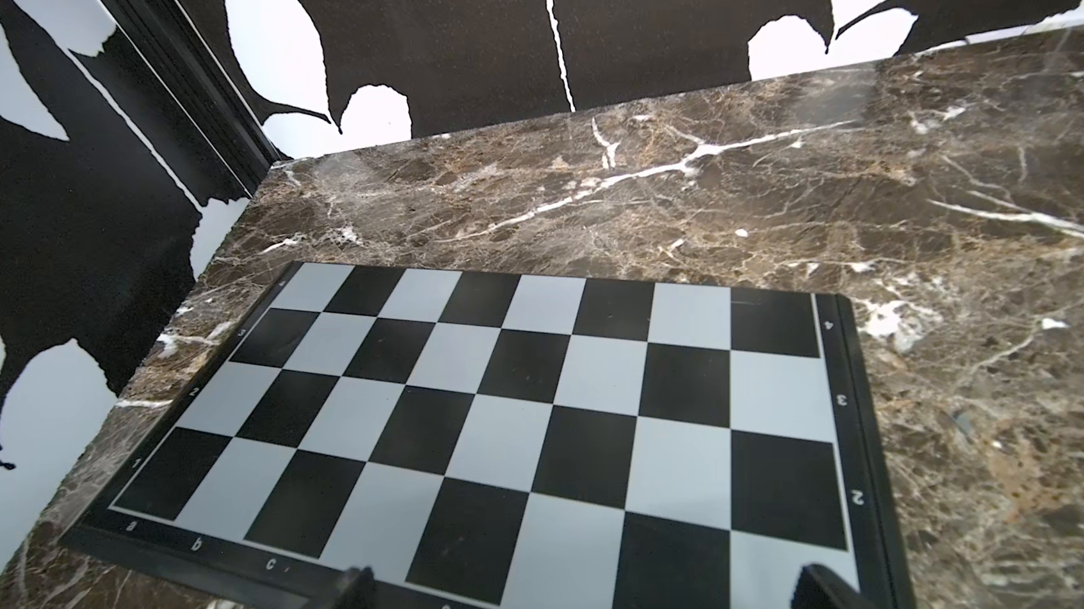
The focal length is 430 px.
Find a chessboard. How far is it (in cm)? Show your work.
Location: (504, 432)
Opposite edges: (184, 393), (897, 531)
Apparent size = sqrt((897 - 184)^2 + (531 - 393)^2) = 726 px
Physical size: about 27.2 cm
Depth = focal length * physical size / apparent size = 430 * 27.2 / 726 = 16.1 cm
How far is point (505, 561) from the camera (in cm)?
13.0
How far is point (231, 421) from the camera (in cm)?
17.6
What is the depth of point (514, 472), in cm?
14.7
